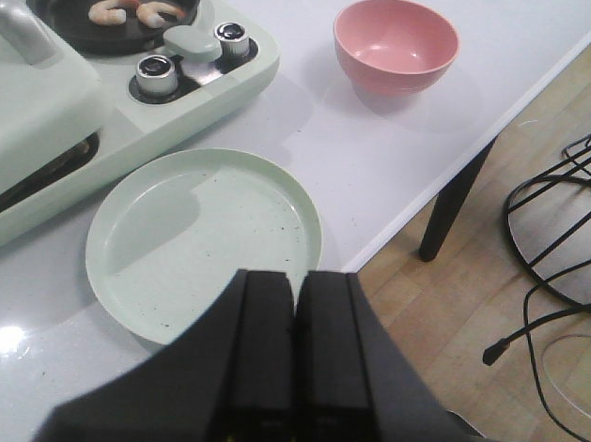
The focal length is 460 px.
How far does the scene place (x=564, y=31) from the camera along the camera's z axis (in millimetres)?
609

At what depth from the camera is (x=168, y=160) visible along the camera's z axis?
41.2 centimetres

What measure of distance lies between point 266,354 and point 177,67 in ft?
1.277

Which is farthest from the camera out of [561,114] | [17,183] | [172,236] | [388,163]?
[561,114]

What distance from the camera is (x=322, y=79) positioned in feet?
1.712

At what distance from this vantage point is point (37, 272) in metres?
0.366

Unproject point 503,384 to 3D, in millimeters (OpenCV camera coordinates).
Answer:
(507, 398, 1151)

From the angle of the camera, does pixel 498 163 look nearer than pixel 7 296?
No

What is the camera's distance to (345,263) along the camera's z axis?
15.43 inches

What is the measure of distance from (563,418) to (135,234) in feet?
3.787

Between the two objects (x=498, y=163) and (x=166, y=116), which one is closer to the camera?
(x=166, y=116)

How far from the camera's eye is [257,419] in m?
0.071

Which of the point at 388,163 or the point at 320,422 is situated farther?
the point at 388,163

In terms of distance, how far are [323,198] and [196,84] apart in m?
0.155

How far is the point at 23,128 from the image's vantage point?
304mm

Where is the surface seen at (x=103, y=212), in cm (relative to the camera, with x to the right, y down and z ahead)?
(-15.6, -0.7, 37.8)

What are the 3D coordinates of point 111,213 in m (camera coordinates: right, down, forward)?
(-0.152, -0.006, 0.384)

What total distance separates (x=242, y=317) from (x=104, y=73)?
390 mm

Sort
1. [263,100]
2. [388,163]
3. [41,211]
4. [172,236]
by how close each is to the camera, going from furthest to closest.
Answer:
[263,100] → [388,163] → [172,236] → [41,211]

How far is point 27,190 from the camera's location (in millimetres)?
337

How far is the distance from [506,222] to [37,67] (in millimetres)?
1354

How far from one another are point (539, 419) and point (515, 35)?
3.024 ft

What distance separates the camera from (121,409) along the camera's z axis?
0.065 m
